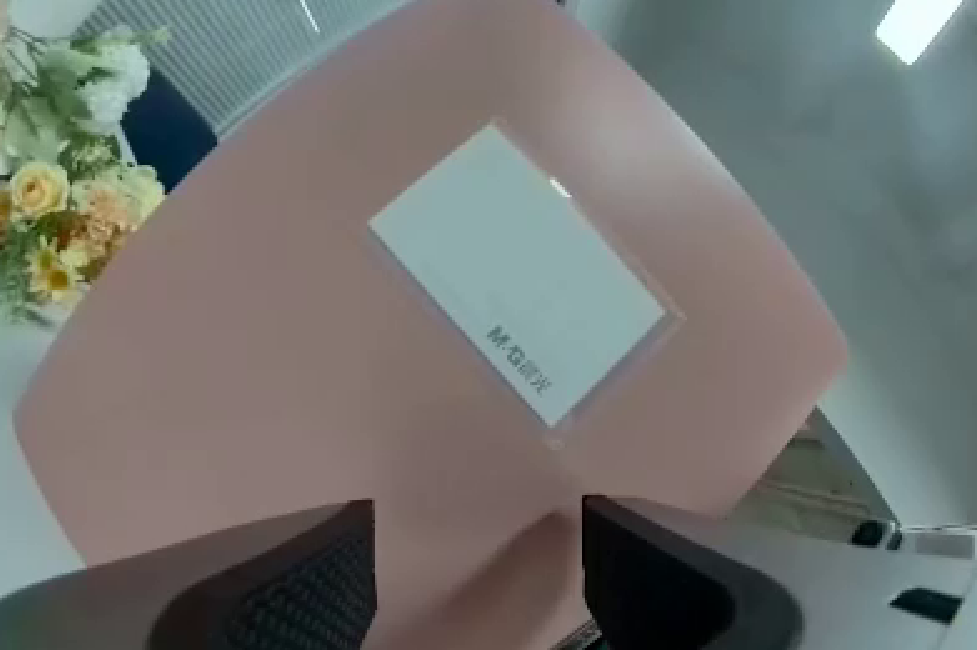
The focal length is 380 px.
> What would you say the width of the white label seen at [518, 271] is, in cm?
5.6
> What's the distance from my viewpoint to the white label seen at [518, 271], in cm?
11.9
